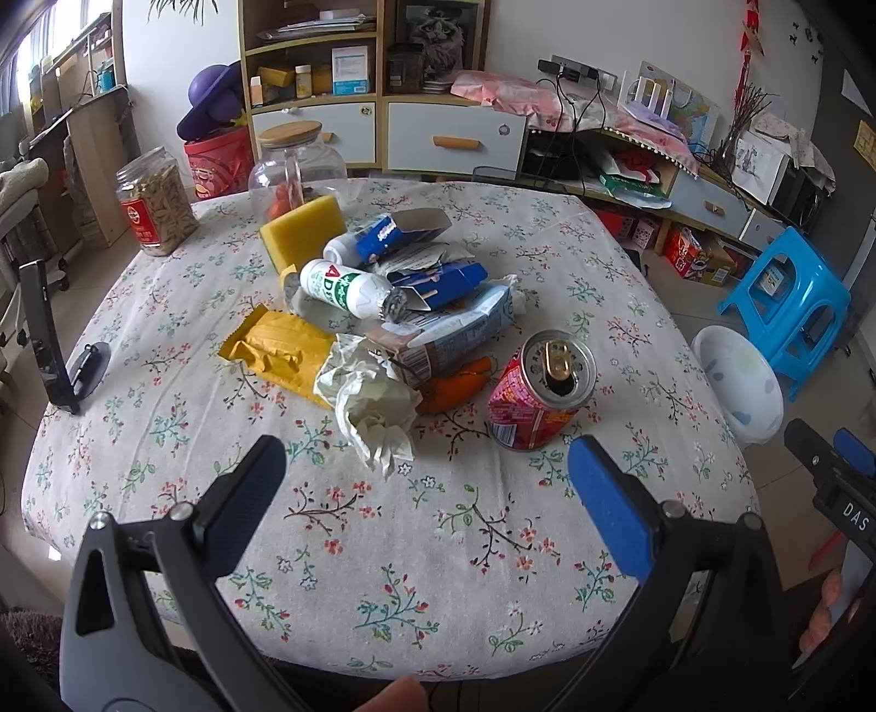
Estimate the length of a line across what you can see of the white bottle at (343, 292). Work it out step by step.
Real span ≈ 3.4 cm
Edges: (340, 308), (349, 267)
Span in pixels = √((349 - 340)² + (308 - 267)²) = 42 px
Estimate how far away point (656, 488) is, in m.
0.200
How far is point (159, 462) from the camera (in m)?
0.189
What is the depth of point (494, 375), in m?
0.268
